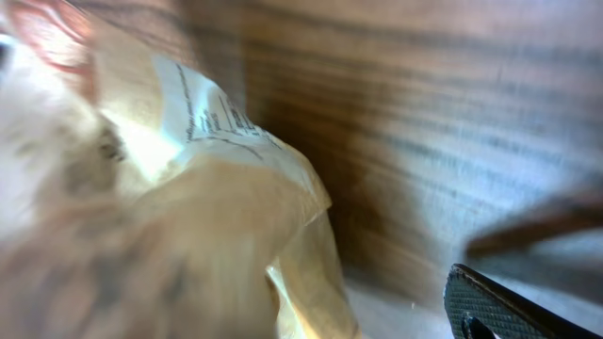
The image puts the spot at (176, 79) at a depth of 0.106 m.
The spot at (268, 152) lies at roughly 0.097 m from the camera.
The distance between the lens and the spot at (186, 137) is 0.101 m.
